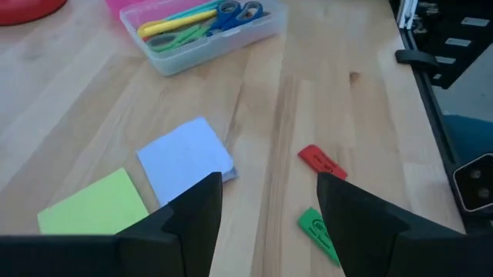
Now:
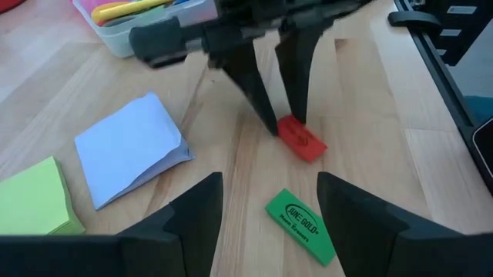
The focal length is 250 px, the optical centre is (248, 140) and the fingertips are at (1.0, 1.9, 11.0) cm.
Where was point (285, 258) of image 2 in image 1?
[312, 261]
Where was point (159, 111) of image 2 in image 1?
[210, 135]
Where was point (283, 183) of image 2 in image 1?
[309, 202]
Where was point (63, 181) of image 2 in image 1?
[136, 190]
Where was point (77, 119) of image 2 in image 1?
[135, 134]
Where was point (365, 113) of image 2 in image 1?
[373, 146]
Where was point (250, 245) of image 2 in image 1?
[287, 250]
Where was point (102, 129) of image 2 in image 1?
[161, 146]
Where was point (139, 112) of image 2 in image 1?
[192, 134]
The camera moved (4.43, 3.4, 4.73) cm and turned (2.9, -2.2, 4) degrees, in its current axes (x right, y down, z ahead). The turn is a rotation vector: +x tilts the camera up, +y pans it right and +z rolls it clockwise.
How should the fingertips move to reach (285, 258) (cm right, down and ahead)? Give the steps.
Same point in image 1: (312, 261)
Lens distortion: small
With the camera's turn undone = (312, 261) rotated by (-2.9, 2.2, -4) degrees = (333, 273)
Shift in x = 333 - 285 = 48 px
Pixels from centre = 333 - 248 = 85 px
Depth = (focal length * move right - pixels from centre * move ahead) / shift = (250 * 4.43 - 85 * 4.73) / 48 = (1107.5 - 402.05) / 48 = 705.45 / 48 = 14.7 cm
Right of the camera = (x - centre x) * depth / focal length = (285 - 248) * 14.7 / 250 = 2.2 cm
Down from the camera = (y - centre y) * depth / focal length = (258 - 140) * 14.7 / 250 = 6.9 cm
From the fingertips = (right, down, depth) - fingertips = (2.2, 6.9, 14.7) - (1.0, 1.9, 11.0) = (1.2, 5.0, 3.7) cm
Between the fingers? no
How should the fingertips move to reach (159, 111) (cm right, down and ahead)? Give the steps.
Same point in image 1: (210, 135)
Lens distortion: small
With the camera's turn undone = (210, 135) rotated by (-2.9, 2.2, -4) degrees = (220, 150)
Shift in x = 220 - 159 = 61 px
Pixels from centre = 220 - 248 = -28 px
Depth = (focal length * move right - pixels from centre * move ahead) / shift = (250 * 4.43 - (-28) * 4.73) / 61 = (1107.5 - (-132.44)) / 61 = 1239.94 / 61 = 20.3 cm
Right of the camera = (x - centre x) * depth / focal length = (159 - 248) * 20.3 / 250 = -7.2 cm
Down from the camera = (y - centre y) * depth / focal length = (111 - 140) * 20.3 / 250 = -2.4 cm
From the fingertips = (right, down, depth) - fingertips = (-7.2, -2.4, 20.3) - (1.0, 1.9, 11.0) = (-8.2, -4.3, 9.3) cm
Between the fingers? no
